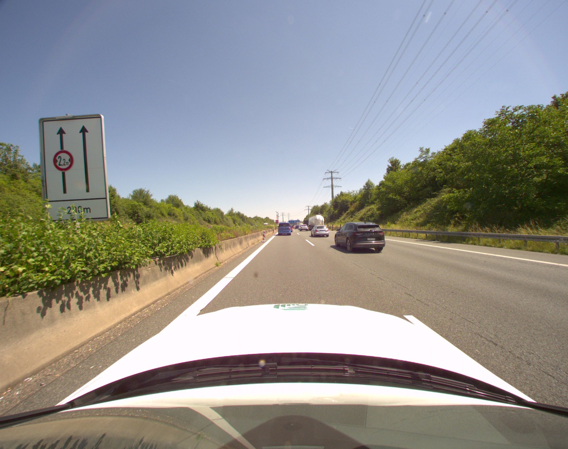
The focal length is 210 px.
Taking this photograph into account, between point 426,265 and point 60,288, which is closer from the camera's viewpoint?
point 60,288

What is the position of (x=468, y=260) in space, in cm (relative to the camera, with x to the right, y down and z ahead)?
(703, 142, 827)

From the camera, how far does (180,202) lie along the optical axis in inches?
2480

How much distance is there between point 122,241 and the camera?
3999 mm

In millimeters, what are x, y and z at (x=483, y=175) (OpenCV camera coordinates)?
(14485, -3501, 15763)

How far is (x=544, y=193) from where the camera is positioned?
576 inches

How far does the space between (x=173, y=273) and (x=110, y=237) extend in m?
1.71

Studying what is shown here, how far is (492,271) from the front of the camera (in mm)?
6299

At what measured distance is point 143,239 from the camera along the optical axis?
4.15 meters

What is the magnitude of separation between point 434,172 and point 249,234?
93.7 feet

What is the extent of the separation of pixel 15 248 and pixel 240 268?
524cm

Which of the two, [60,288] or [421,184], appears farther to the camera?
[421,184]

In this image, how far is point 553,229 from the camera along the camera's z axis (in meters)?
12.3

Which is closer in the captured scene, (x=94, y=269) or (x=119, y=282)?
(x=94, y=269)

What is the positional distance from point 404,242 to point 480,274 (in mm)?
10329

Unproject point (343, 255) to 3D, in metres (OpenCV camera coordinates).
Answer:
(2.65, 1.51, 10.07)

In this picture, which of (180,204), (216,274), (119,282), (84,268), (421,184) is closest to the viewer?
(84,268)

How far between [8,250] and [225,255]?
7.07m

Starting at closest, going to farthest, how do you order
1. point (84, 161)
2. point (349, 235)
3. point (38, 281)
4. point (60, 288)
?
point (38, 281) < point (60, 288) < point (84, 161) < point (349, 235)

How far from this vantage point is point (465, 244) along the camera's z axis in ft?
44.7

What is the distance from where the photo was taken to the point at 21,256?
249 cm

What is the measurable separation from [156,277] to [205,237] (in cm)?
307

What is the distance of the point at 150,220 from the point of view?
4.82m
